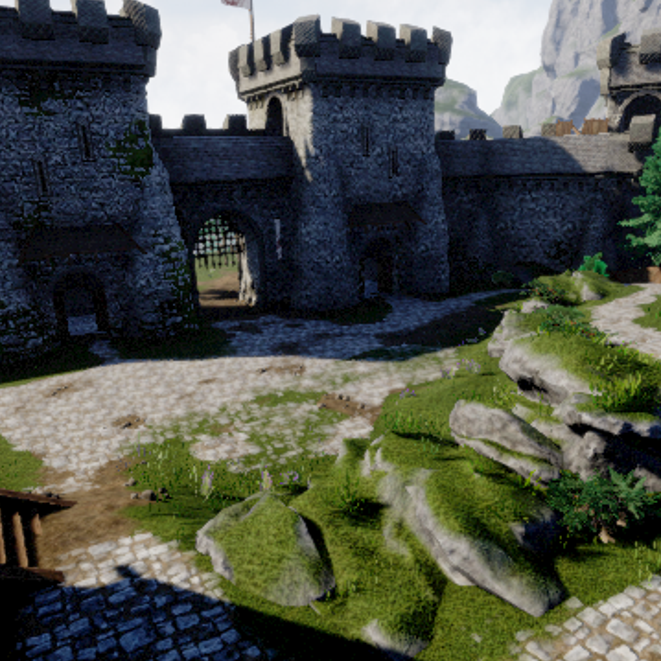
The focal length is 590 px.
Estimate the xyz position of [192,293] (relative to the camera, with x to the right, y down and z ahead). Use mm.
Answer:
(-8354, -2153, 35586)

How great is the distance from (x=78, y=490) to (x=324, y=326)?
20509 mm

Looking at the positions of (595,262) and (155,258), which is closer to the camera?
(155,258)

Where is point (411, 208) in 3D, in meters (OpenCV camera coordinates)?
(5.62, -8.38, 41.59)

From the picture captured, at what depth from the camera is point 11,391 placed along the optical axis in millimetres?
24848

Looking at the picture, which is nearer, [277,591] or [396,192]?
[277,591]

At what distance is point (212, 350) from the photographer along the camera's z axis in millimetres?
30629

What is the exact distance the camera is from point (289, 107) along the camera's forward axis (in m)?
39.0

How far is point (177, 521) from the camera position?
1192 centimetres

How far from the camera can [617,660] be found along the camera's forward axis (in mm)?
7851

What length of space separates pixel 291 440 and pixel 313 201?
22.2m

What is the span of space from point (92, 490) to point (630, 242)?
123 feet

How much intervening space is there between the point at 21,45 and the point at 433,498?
29.1 metres

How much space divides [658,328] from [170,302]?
965 inches

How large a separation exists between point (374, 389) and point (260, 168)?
68.4 ft

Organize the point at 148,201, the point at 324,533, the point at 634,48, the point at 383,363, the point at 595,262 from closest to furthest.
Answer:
the point at 324,533
the point at 383,363
the point at 148,201
the point at 595,262
the point at 634,48

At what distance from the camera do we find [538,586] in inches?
353

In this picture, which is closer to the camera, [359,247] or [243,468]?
[243,468]

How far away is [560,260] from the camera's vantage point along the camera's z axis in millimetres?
45496

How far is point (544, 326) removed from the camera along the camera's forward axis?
69.4ft

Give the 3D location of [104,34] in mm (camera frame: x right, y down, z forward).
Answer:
(-11082, -14412, 29336)

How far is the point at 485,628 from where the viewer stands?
8.54 metres

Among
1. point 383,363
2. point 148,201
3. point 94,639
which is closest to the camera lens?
point 94,639
